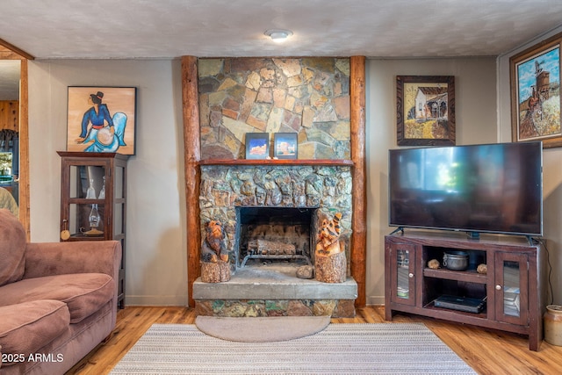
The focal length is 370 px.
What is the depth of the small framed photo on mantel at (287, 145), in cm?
344.9
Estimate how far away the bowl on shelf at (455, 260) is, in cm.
290.2
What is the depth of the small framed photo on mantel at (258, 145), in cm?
344.3
